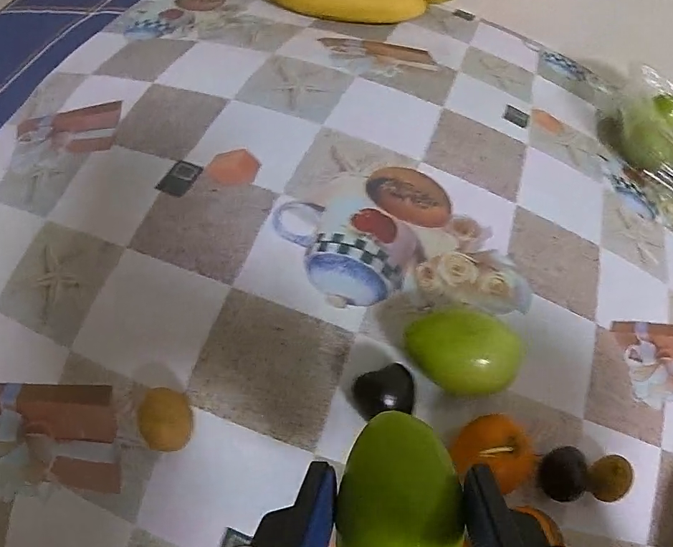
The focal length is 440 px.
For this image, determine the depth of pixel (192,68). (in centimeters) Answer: 29 cm
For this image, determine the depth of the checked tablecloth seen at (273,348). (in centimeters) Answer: 20 cm
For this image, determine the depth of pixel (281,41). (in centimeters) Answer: 31 cm
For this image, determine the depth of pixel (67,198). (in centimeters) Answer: 23 cm
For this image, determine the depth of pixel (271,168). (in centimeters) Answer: 25 cm
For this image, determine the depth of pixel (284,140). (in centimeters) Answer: 26 cm
